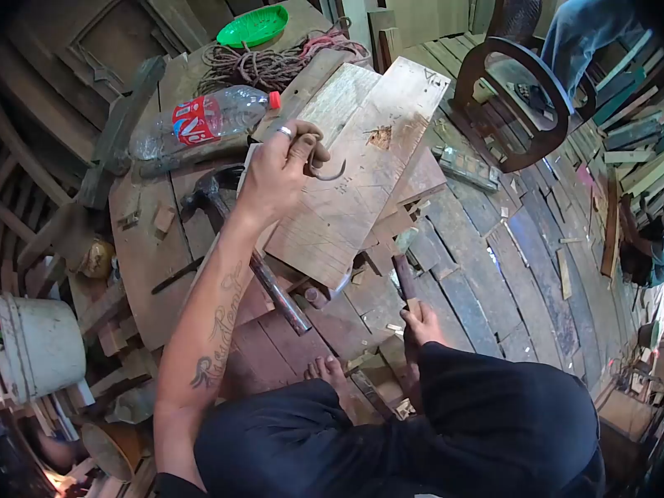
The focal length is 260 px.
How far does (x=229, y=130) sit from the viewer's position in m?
0.417

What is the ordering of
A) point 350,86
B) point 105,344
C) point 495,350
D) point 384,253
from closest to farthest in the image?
point 350,86
point 105,344
point 384,253
point 495,350

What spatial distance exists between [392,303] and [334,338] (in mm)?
288

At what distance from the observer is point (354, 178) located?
37.3cm

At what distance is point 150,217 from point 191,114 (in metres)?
0.216

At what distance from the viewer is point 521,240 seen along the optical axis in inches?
40.26

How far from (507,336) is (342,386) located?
37.48 inches

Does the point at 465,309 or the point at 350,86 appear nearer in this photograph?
the point at 350,86

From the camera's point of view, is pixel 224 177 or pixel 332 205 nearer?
pixel 332 205

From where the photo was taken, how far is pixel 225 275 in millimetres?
244

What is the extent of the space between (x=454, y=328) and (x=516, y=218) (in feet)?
2.098

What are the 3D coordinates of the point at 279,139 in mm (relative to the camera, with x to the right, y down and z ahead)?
(-57, -120, 256)

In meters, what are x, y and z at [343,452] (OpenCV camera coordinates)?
(0.013, 0.211, 0.204)

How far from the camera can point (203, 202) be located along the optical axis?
0.380m

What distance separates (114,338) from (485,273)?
55.55 inches

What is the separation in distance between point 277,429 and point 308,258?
235 mm

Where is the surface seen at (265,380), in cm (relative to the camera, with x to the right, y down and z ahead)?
(-30.8, 61.1, 104.4)

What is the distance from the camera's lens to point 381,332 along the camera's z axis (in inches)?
40.87

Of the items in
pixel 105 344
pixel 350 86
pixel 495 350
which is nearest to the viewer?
pixel 350 86

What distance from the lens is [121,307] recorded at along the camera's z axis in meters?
0.468

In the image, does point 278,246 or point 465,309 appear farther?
point 465,309

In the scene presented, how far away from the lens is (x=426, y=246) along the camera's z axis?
3.366 ft

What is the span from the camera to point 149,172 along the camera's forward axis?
0.416m
